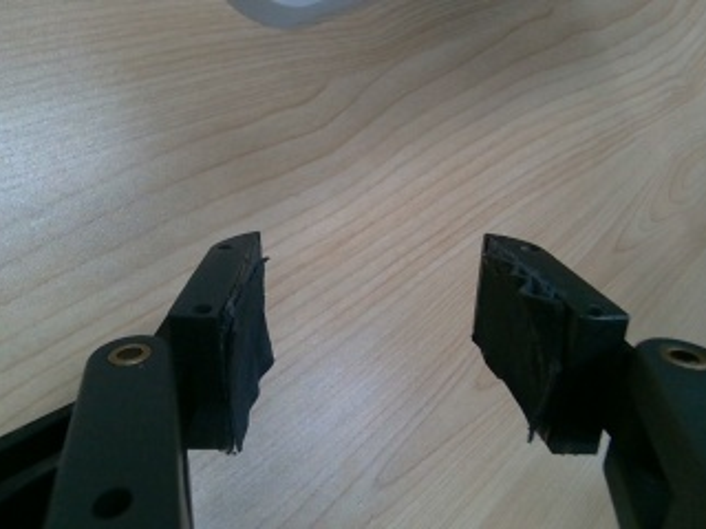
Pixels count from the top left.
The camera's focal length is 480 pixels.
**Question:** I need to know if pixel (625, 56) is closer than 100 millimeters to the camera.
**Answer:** Nope.

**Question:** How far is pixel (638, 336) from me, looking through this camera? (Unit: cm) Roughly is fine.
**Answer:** 27

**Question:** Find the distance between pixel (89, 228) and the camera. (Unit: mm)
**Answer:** 120

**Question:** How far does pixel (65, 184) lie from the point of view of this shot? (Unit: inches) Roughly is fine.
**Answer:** 5

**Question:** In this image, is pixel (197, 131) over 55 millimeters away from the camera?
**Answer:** Yep.

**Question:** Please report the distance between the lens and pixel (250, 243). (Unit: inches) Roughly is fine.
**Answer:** 4

